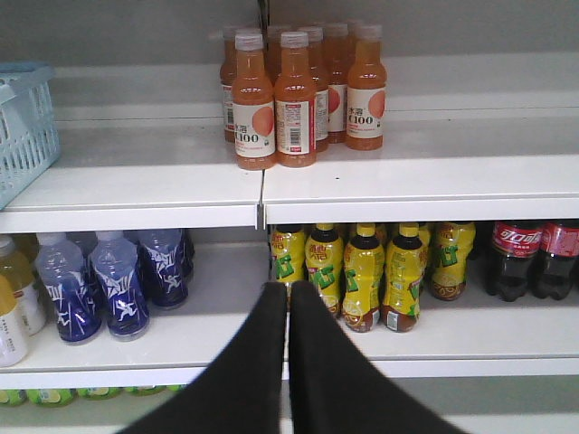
Pixel (318, 371) further away than pixel (201, 80)?

no

What distance separates pixel (270, 124) from the camera? [cm] Roughly is fine. Say it as you would aloud.

sixty-eight centimetres

From the camera, how far is pixel (376, 183)? [cm] Roughly is fine. Say it as you would aloud.

sixty-five centimetres

How far away does pixel (407, 61) sit from the point where this was shot? [cm] Roughly is fine. Say it as you would aloud.

eighty-six centimetres

What's the distance to pixel (63, 14) from the camera position? [cm] Roughly is fine. Say it as you would aloud.

eighty-two centimetres

Pixel (80, 215) — depth? [cm] Roughly is fine. Say it as you would aloud.

sixty centimetres

